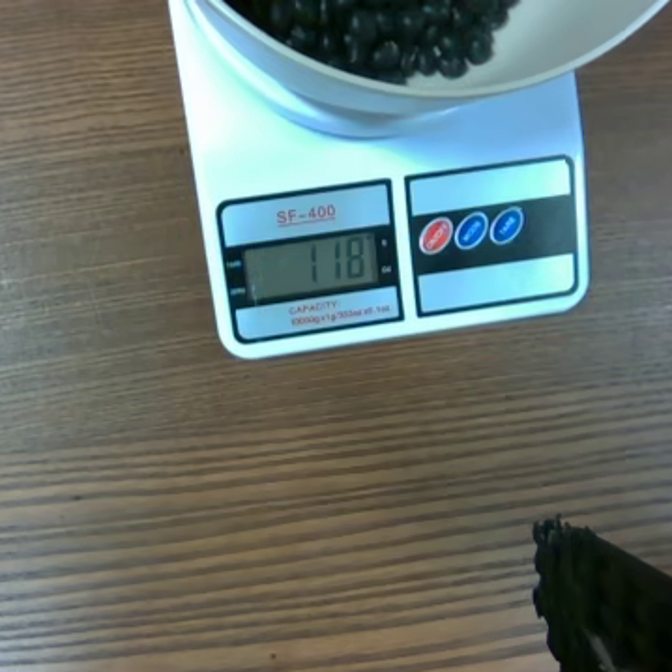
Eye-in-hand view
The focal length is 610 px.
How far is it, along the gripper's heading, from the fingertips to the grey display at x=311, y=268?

15.4 cm.

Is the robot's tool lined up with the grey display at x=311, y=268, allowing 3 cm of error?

Yes.

